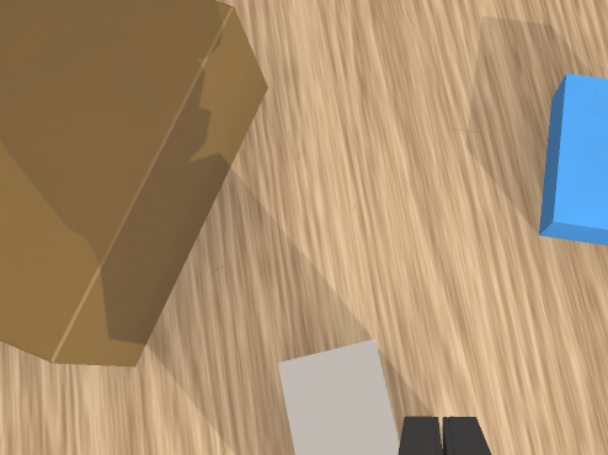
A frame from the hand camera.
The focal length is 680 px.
What left/right and up/down correction puts the block located at (592,161) dead ahead of the jaws, in cm? Positive means right and down.
[6.8, -5.7]
The block located at (340,413), left or right of the fingertips, and how much, in cm? Positive means right.
-3.2
Estimate how far the box located at (42,133) sits to the left or right of the gripper tips. In cm, please. Use signs: + is right.
-13.1
Robot, how far up or down in your own frame do you need to shift to line up with the box located at (42,133), in cm? Positive means down.
-7.1
How far is it from the fingertips to pixel (8,198), in cm?
16.1
Break down the path from the hand to pixel (312,32) into its three gripper-frame parts. In cm, please. Count right and down and forward as positive.
[-5.2, -11.3, 17.1]
